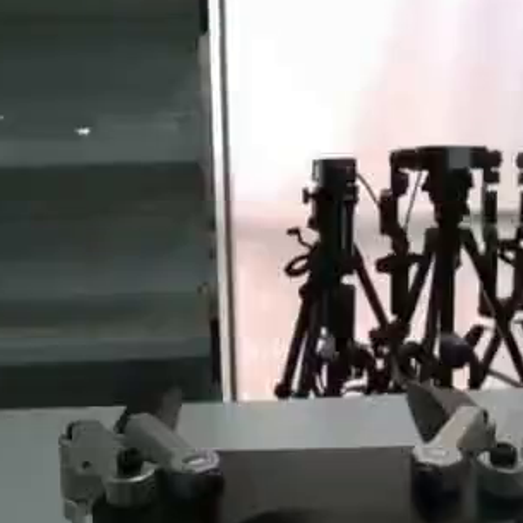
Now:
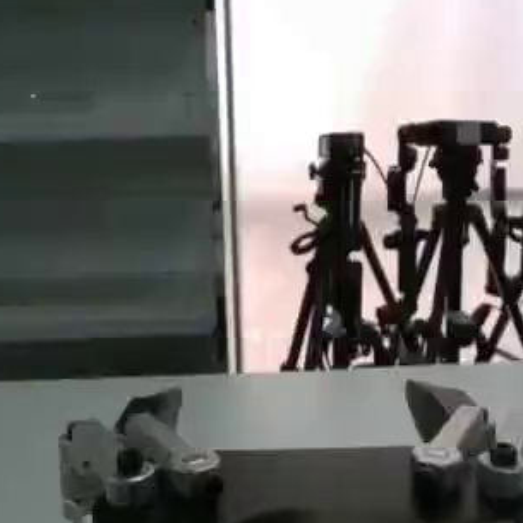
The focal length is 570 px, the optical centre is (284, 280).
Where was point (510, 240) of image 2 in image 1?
[501, 263]
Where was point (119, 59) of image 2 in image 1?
[116, 85]
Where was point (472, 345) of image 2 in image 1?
[465, 367]
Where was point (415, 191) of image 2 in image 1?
[407, 215]
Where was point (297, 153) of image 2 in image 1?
[289, 173]
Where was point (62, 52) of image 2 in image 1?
[61, 78]
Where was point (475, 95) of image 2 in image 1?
[467, 121]
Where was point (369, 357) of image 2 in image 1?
[362, 380]
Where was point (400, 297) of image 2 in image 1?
[393, 319]
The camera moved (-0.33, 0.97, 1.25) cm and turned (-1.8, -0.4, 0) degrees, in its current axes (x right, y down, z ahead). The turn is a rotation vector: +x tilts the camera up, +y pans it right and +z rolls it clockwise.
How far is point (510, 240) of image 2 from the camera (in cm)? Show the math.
Match in image 1: (501, 263)
Lens distortion: small
With the camera's turn undone = (501, 263) rotated by (1.8, 0.4, 0) degrees = (506, 245)
Shift in y = 245 − 240 = 5 px, too small to triangulate
Depth by eye ≈ 139.7 cm
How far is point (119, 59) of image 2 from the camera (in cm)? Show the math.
Match in image 1: (116, 85)
Lens distortion: small
With the camera's turn undone = (116, 85) rotated by (1.8, 0.4, 0) degrees = (118, 65)
Shift in y = 65 − 59 = 6 px, too small to triangulate
Depth by eye ≈ 135.2 cm
